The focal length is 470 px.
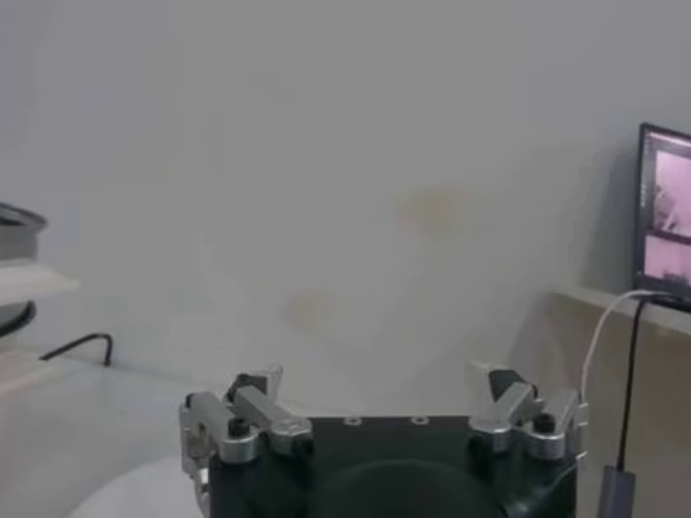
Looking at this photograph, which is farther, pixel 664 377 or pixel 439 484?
pixel 664 377

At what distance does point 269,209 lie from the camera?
66.4 cm

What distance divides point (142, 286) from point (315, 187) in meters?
0.283

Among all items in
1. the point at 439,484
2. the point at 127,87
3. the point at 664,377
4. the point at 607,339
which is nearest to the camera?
the point at 439,484

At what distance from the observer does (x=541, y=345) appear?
2.344 feet

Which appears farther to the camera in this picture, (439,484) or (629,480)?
(629,480)

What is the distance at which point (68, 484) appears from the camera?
1.291 feet

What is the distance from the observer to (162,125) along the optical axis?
0.638 metres

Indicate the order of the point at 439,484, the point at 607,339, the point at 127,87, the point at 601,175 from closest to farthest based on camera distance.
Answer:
the point at 439,484
the point at 607,339
the point at 127,87
the point at 601,175

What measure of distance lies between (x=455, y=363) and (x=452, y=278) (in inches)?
5.25

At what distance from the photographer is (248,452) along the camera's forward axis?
0.141 m

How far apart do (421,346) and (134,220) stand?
454mm

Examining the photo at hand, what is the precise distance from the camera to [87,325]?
0.664 meters

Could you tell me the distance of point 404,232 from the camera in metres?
0.685

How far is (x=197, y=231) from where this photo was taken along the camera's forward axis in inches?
25.97

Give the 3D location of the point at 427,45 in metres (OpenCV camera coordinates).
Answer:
(0.117, -0.304, 0.662)

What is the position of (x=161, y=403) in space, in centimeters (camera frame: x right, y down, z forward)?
(-22.8, 17.9, 57.3)

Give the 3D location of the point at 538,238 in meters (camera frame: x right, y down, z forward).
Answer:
(0.295, -0.031, 0.703)

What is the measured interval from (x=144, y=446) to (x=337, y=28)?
1.893 feet

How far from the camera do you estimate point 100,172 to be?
63.9 centimetres

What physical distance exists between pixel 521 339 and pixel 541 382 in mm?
76

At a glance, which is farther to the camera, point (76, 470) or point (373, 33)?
point (373, 33)

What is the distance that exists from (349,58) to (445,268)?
0.331 m
